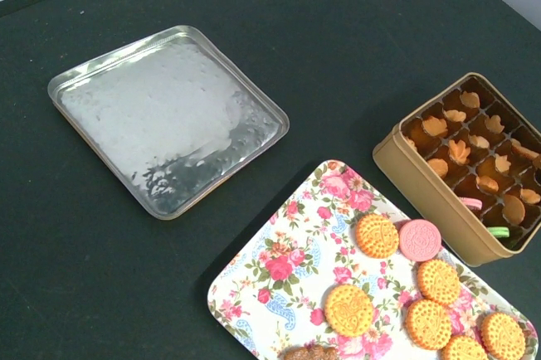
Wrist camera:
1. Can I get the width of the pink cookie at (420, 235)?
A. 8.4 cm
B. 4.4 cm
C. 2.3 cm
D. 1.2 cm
B. 4.4 cm
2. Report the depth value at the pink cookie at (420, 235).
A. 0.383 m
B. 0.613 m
A. 0.383 m
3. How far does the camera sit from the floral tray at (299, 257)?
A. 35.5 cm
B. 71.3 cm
A. 35.5 cm
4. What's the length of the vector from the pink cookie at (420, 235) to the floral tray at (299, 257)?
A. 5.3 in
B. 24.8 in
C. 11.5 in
A. 5.3 in
